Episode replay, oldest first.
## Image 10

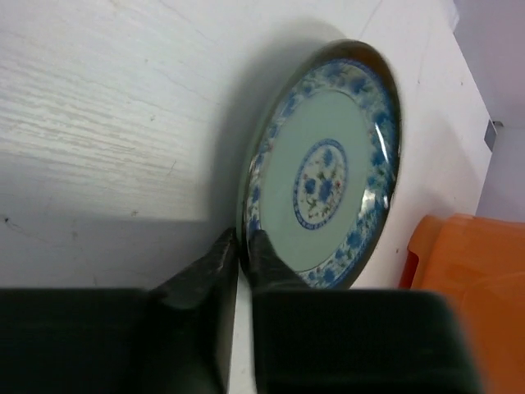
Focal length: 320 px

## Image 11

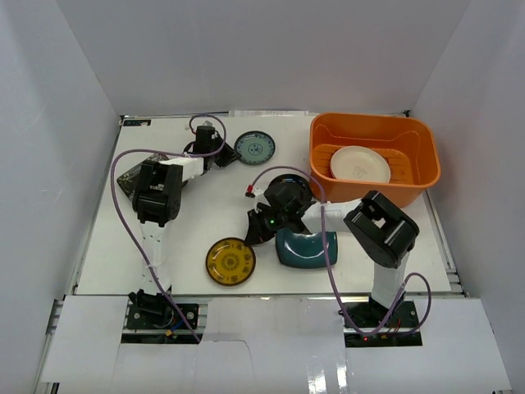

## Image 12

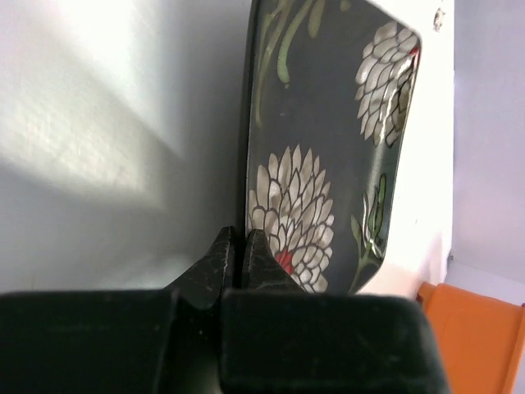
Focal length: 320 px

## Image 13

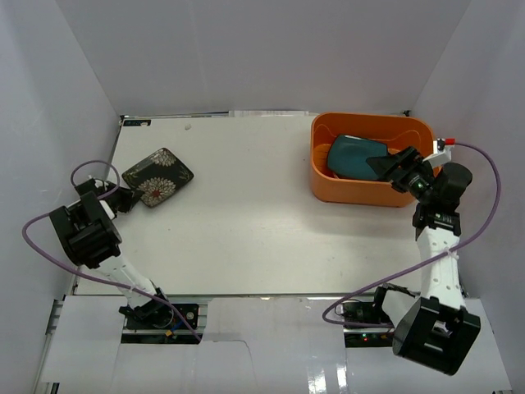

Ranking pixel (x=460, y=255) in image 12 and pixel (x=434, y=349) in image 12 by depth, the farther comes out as pixel (x=460, y=255) in image 12.
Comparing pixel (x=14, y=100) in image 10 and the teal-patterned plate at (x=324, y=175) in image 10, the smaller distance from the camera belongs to pixel (x=14, y=100) in image 10.
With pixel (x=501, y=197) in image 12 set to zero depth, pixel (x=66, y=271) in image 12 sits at -56.2 centimeters.
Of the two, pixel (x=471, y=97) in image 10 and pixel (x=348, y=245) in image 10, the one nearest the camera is pixel (x=348, y=245) in image 10.
